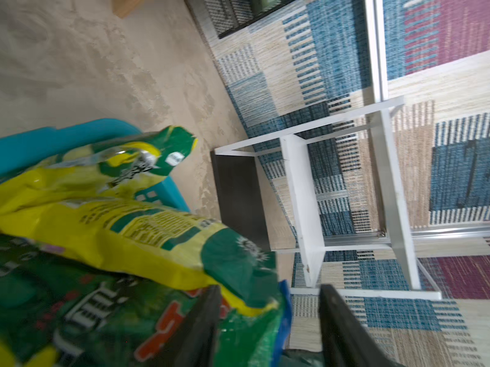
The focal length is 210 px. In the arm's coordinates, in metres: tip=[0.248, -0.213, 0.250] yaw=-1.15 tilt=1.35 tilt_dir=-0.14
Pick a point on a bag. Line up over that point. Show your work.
Bag: pixel (107, 317)
Going straight down, the gripper lands at: (15, 296)
Gap right in the picture ≈ -0.018 m, after correcting for the viewing angle (in raw pixels, the point is right of the landing spot)
Gap up in the picture ≈ -0.009 m
Picture right, in the arm's axes = (cos(yaw), sin(yaw)) = (cos(-1.15), sin(-1.15)) = (0.408, -0.913)
Picture up, in the arm's axes = (-sin(yaw), cos(yaw)) = (0.913, 0.408)
Move = gap right × picture right + gap up × picture up = -0.018 × (0.408, -0.913) + (-0.009) × (0.913, 0.408) = (-0.016, 0.013) m
Goal = tip + move = (0.248, -0.213) + (-0.016, 0.013) = (0.232, -0.200) m
Distance to move = √((-0.016)² + 0.013²) = 0.021 m
Lined up before the move (within 0.02 m)? 0.021 ≥ 0.02, so no
